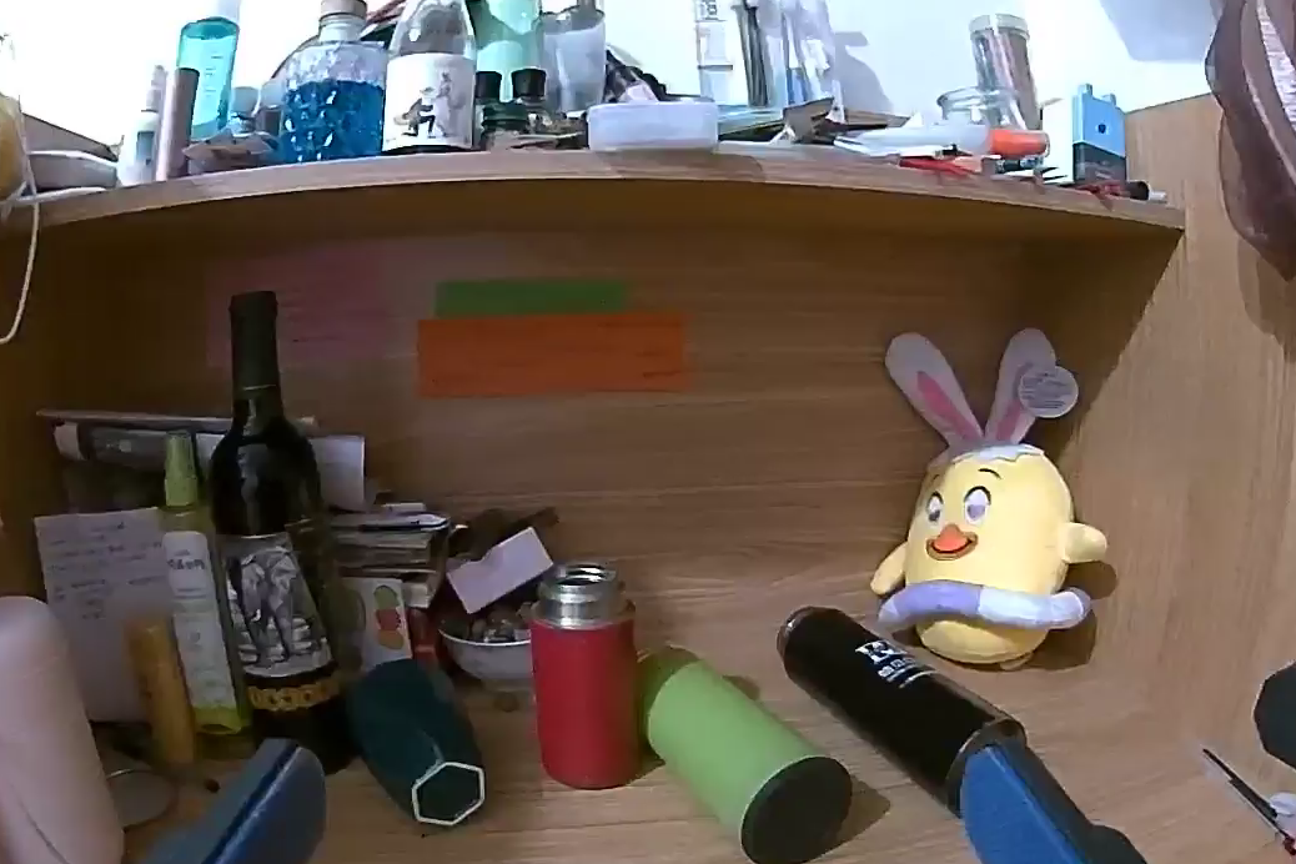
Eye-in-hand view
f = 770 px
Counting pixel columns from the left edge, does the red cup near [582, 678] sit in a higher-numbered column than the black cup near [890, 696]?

no

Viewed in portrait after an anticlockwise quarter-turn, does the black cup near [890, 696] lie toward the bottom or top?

top

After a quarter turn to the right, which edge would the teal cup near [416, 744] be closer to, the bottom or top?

top

